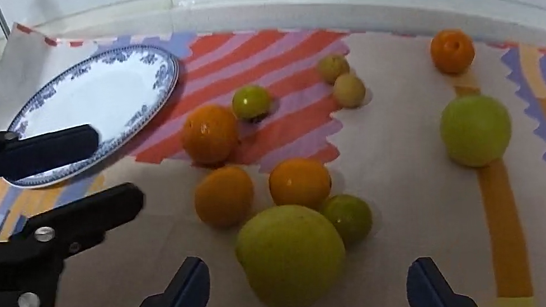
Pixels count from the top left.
Question: If some code reports x(the yellow-green fruit at (289, 251)) > x(the big green fruit at (475, 125)) for this photo, which way across the image, right or left, does its x-axis run?
Answer: left

Question: Which piece, right or left, would the big green fruit at (475, 125) land in if the picture were sliced top to bottom at a point between the yellow-green fruit at (289, 251) and the big green fruit at (475, 125)?
Answer: right

Question: Reading the picture upward from its lower edge, which comes last, the yellow-green fruit at (289, 251) or the big green fruit at (475, 125)?
Answer: the big green fruit

